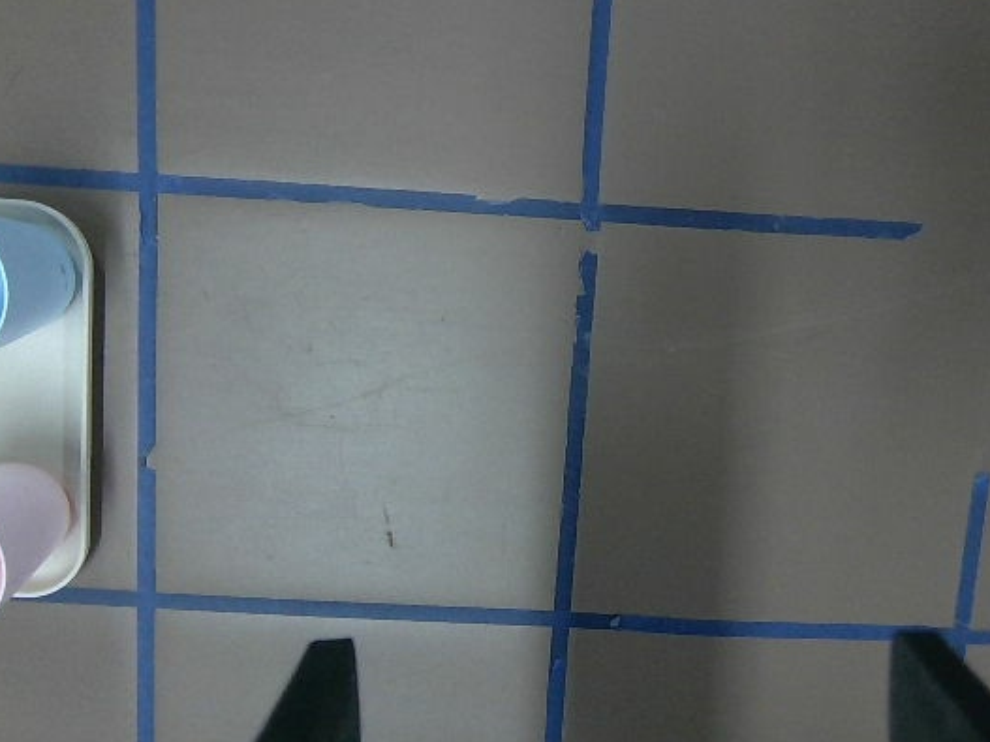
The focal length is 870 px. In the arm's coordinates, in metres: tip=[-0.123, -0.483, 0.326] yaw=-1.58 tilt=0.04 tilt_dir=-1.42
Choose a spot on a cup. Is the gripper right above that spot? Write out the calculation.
Cup: at (6, 510)
Spot straight below the gripper: (554, 378)
Offset right in the image ≈ -0.276 m
Offset up in the image ≈ -0.051 m
Image right, in the arm's axes = (cos(yaw), sin(yaw)) = (cos(-1.58), sin(-1.58)) = (-0.009, -1.000)
Image up, in the arm's axes = (-sin(yaw), cos(yaw)) = (1.000, -0.009)
Move = offset right · image right + offset up · image up = -0.276 · (-0.009, -1.000) + (-0.051) · (1.000, -0.009) = (-0.049, 0.276) m
Goal = tip + move = (-0.123, -0.483) + (-0.049, 0.276) = (-0.172, -0.207) m
Length of the move = √((-0.049)² + 0.276²) = 0.280 m
Lined up (within 0.02 m)? 0.280 ≥ 0.02, so no
